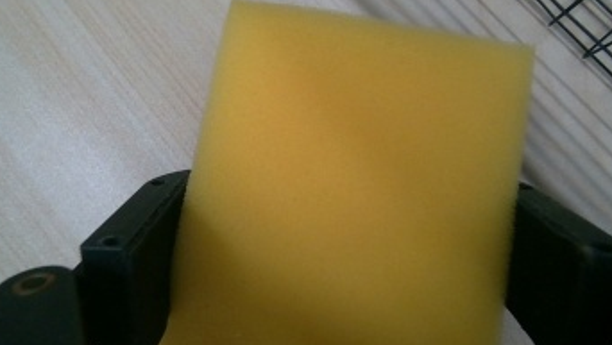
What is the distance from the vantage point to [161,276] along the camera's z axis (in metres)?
0.08

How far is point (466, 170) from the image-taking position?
8.1 centimetres

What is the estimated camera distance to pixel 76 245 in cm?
11.1

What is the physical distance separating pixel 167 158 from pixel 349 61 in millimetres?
62

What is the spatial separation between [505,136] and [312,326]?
56 mm

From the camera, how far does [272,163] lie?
8.0 cm

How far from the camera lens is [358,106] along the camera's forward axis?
0.08 m

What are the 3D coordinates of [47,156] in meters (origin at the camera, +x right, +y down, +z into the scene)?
(-0.078, -0.005, 0.114)

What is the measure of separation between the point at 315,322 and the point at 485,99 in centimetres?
5.8

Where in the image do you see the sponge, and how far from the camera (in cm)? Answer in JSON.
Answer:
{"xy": [353, 201], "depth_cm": 8.0}

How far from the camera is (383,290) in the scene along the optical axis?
0.259ft

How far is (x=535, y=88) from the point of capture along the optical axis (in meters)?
0.11

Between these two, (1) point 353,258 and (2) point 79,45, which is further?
(2) point 79,45

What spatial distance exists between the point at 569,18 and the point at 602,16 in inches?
0.54

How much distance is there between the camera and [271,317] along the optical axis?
80 millimetres

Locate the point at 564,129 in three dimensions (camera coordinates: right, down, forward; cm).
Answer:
(7.4, -1.2, 11.2)

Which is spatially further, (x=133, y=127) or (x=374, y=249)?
(x=133, y=127)
